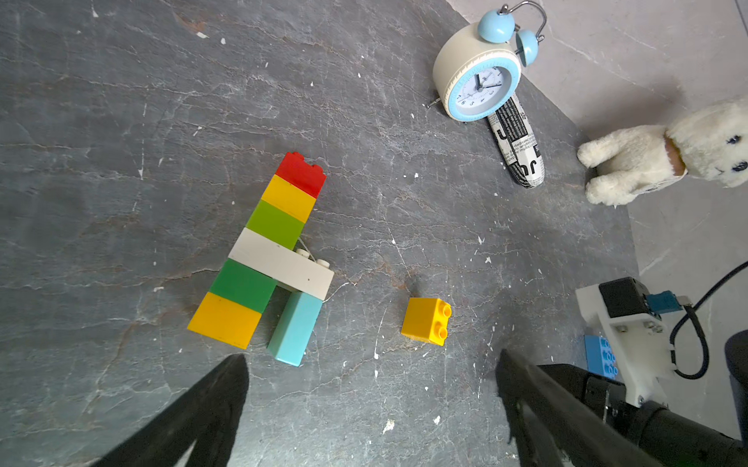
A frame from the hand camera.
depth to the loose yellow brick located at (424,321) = 21 centimetres
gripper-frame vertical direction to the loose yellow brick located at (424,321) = down
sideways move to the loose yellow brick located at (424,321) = right by 4 centimetres
